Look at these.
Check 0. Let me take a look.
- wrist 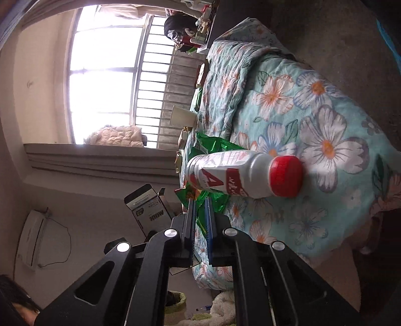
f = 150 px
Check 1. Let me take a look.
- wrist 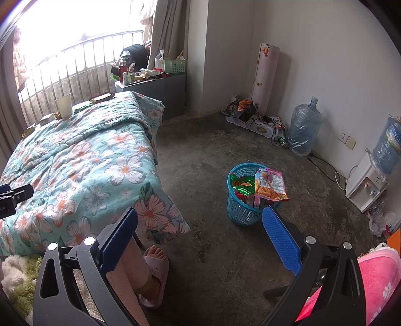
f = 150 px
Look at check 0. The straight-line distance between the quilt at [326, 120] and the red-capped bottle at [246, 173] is 95 millimeters.
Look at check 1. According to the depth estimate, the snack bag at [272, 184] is 557 millimeters from the camera.
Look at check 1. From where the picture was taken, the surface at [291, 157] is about 1079 millimeters away.
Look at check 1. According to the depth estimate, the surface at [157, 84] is 1105 millimeters from the camera.
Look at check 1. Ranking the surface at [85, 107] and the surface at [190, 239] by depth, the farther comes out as the surface at [190, 239].
